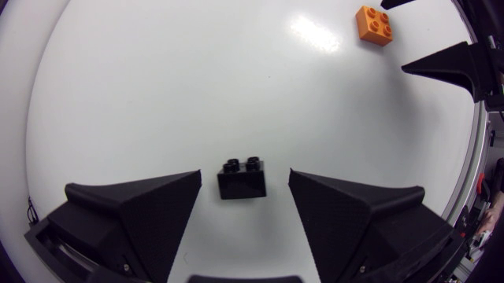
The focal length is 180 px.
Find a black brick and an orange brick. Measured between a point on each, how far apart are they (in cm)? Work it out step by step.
Black brick: at (242, 178), depth ≈ 11.9 cm
Orange brick: at (376, 24), depth ≈ 11.0 cm
Offset across the image ≈ 17.9 cm
Depth offset = 11.9 - 11.0 = 0.9 cm
Distance = √(offset across the image² + depth offset²) = √(17.9² + 0.9²) = 17.9 cm
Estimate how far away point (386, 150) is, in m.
0.131
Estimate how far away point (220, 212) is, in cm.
14.8
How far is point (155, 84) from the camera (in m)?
0.152
